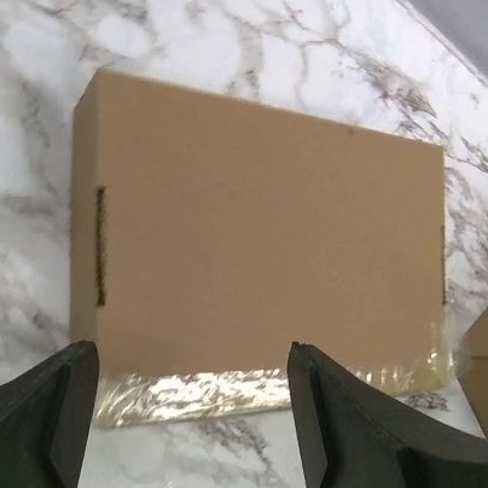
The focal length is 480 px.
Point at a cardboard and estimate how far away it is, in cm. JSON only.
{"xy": [232, 221], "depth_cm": 27.0}
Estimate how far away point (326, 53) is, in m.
0.39
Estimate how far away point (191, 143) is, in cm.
26.0
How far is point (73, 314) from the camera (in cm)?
28.3
